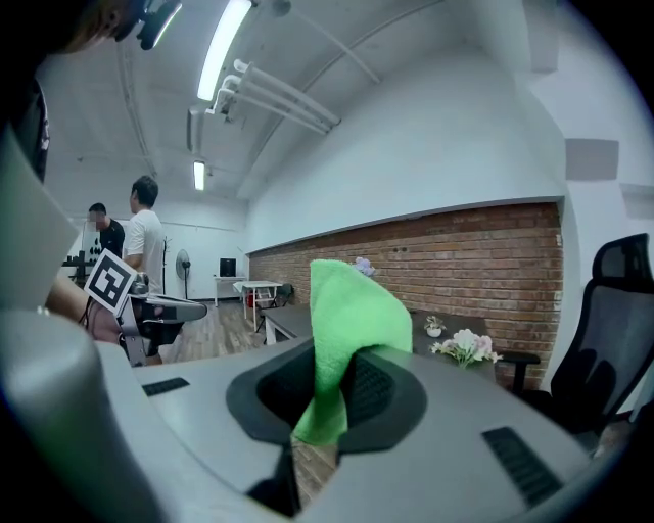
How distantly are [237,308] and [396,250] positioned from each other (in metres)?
3.760

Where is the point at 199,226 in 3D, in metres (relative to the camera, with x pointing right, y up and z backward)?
(-3.644, 1.030, -3.476)

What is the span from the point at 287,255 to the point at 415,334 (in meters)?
2.188

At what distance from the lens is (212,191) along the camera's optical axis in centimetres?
357.0

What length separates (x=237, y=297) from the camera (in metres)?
4.024

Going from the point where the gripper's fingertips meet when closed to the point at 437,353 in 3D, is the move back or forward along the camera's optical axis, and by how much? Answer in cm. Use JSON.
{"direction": "forward", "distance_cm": 32.2}

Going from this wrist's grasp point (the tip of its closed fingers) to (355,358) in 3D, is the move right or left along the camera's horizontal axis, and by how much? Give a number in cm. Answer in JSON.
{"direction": "right", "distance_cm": 2.1}

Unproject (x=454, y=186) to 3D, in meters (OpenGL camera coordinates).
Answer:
(0.724, 0.452, -0.708)

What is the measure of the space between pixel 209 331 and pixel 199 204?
358.2 centimetres

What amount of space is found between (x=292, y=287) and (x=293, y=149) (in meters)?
2.325

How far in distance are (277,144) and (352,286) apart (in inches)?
121.76

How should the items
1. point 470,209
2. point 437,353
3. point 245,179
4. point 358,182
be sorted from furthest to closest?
point 245,179 → point 358,182 → point 470,209 → point 437,353

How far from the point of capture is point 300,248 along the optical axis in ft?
7.075

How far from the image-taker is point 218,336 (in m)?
1.875

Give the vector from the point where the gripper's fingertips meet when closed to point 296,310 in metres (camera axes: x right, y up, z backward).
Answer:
(-0.230, -0.274, -0.933)

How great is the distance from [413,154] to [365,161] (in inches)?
17.21

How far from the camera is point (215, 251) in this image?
3.749 metres

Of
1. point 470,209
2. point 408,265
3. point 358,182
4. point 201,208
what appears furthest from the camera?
point 201,208

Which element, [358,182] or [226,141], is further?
[226,141]

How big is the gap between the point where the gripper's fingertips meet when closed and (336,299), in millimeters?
32

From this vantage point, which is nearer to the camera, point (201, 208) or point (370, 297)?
point (370, 297)

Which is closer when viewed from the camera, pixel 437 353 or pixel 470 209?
pixel 437 353

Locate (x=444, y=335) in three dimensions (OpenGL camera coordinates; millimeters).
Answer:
(505, -323, -561)

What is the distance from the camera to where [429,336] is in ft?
1.880

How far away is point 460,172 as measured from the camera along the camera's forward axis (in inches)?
26.41

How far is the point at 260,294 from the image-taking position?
236.3 centimetres

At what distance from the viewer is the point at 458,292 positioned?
797mm
